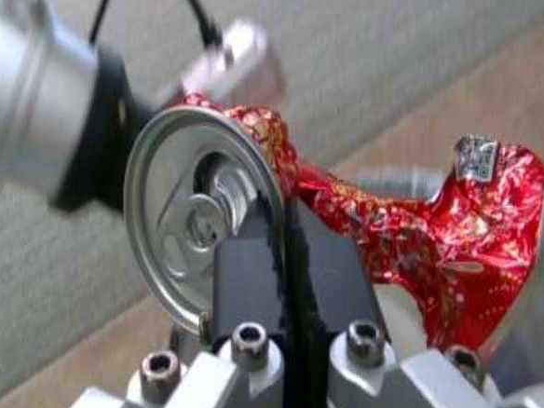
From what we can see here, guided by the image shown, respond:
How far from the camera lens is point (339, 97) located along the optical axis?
92.0cm

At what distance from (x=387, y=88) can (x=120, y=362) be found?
62.1 cm

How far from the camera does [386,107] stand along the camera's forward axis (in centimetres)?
87.1

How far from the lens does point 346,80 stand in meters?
0.948

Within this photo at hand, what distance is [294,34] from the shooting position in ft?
3.613

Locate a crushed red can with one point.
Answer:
(432, 220)

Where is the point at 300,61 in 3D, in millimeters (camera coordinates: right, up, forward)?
(60, 239, 1027)

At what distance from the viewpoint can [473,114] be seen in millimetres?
794

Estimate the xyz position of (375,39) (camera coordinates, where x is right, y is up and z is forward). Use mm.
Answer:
(222, 266, 1009)

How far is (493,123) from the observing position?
0.760 m

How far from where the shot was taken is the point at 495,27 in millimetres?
933

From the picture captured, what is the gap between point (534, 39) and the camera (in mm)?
871
